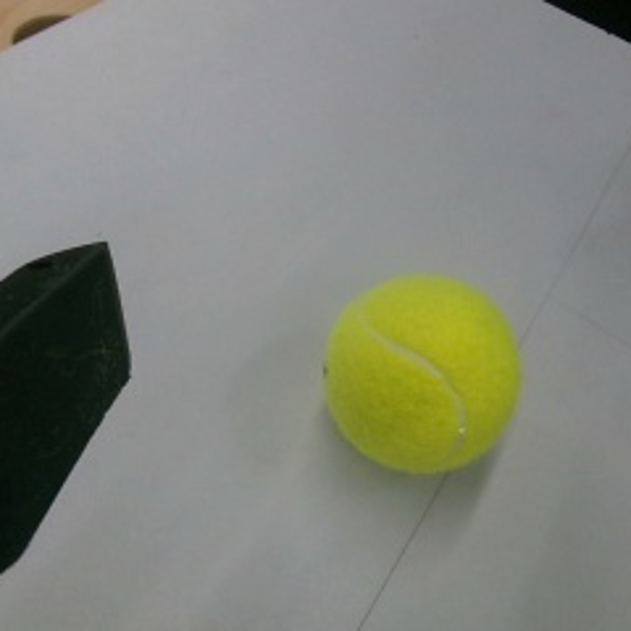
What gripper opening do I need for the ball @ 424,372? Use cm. 6.3 cm
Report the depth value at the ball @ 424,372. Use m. 0.166 m
